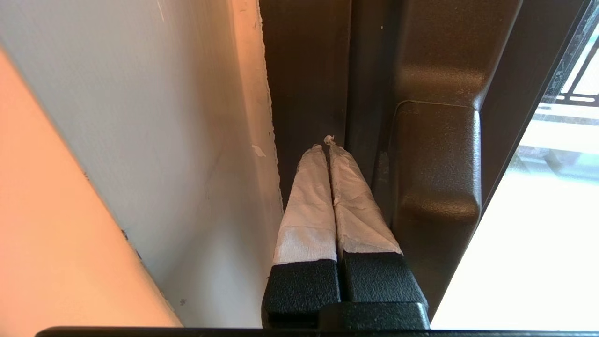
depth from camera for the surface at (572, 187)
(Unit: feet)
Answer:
The surface at (572, 187) sits 4.7 ft from the camera.
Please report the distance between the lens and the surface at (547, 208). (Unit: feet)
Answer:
The estimated depth of the surface at (547, 208) from the camera is 4.4 ft.
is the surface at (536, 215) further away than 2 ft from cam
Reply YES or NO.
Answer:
YES.
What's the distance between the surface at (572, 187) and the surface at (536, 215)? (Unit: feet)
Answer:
A string stretched from the surface at (572, 187) to the surface at (536, 215) would measure 0.9 ft.
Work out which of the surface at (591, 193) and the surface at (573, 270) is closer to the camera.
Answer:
Checking the surface at (591, 193) against the surface at (573, 270), the one with less depth is the surface at (573, 270).
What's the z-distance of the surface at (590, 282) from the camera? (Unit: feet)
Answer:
By my estimate, the surface at (590, 282) is 3.6 ft from the camera.
